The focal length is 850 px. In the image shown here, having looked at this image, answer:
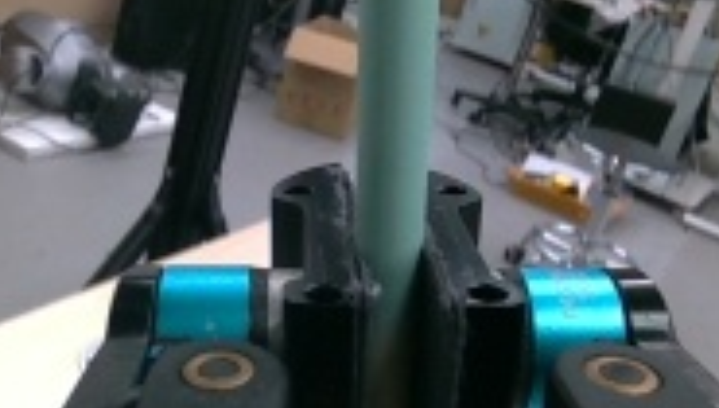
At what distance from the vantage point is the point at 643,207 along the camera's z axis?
3448 mm

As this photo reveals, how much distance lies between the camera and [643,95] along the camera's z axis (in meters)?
3.537

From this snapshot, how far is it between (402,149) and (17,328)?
1.719 feet

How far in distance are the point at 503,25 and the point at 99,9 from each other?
7.912 feet

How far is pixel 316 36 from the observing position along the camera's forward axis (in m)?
3.108

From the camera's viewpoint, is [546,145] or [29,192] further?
[546,145]

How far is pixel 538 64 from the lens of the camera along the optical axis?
454.8cm

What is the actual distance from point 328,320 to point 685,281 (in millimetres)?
2960

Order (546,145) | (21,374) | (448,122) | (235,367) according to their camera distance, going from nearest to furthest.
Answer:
(235,367)
(21,374)
(546,145)
(448,122)

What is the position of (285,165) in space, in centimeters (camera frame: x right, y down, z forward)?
(-25.1, -13.0, 280.9)

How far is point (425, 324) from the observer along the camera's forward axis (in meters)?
0.088

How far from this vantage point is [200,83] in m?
1.517

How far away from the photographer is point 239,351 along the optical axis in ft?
0.237

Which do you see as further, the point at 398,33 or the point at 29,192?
the point at 29,192

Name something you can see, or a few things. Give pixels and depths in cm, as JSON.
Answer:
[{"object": "green handle", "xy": [406, 25], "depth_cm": 7.9}]

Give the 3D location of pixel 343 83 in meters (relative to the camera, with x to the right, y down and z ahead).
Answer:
(-0.064, -0.444, 3.116)

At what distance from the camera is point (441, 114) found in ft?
12.846

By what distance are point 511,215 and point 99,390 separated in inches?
111.73
